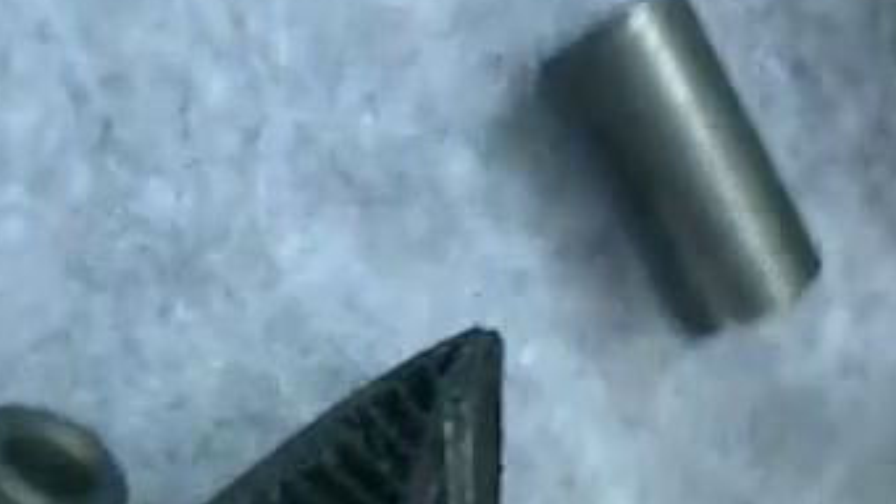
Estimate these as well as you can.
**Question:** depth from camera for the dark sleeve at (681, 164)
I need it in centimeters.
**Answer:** About 12.0 centimeters from the camera.

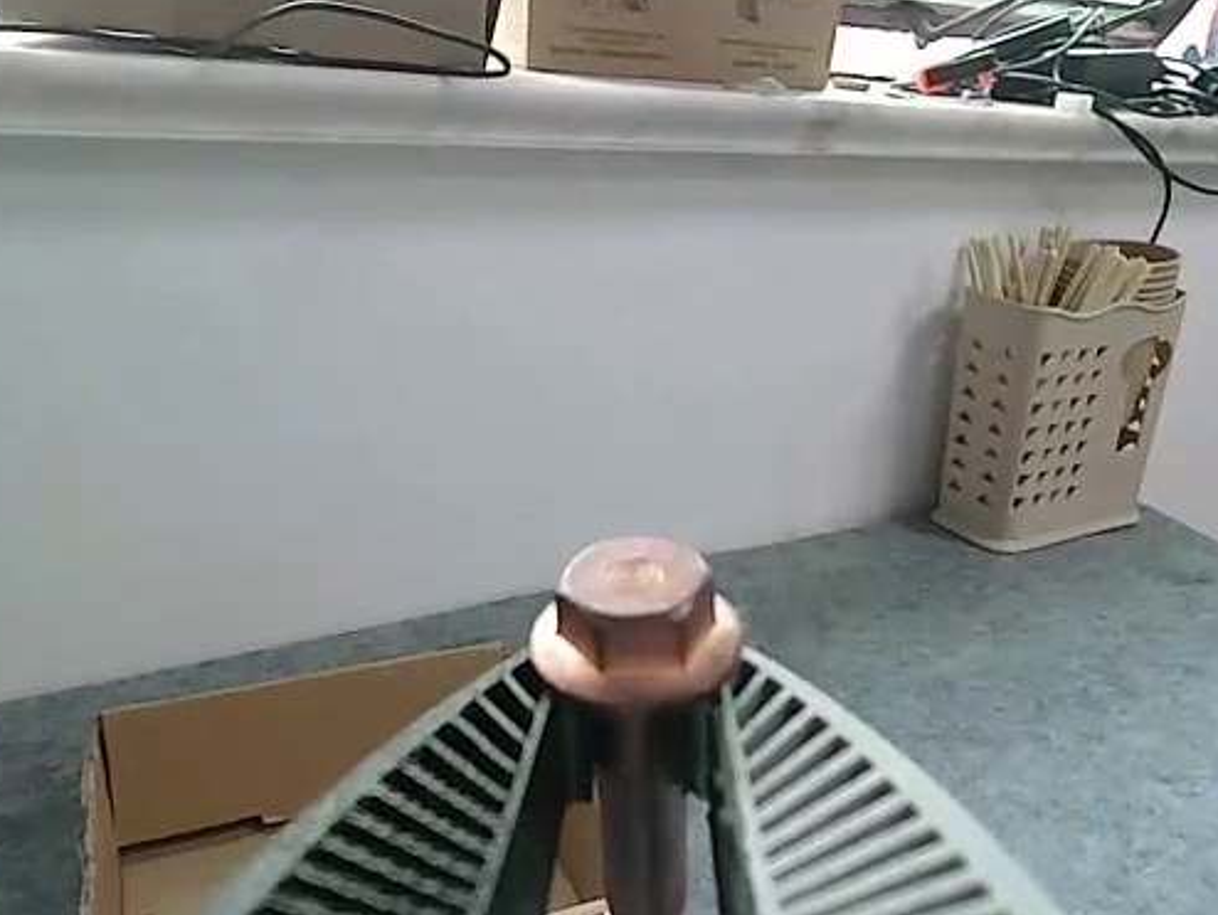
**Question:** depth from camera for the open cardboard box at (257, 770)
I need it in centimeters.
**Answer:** About 41.3 centimeters from the camera.

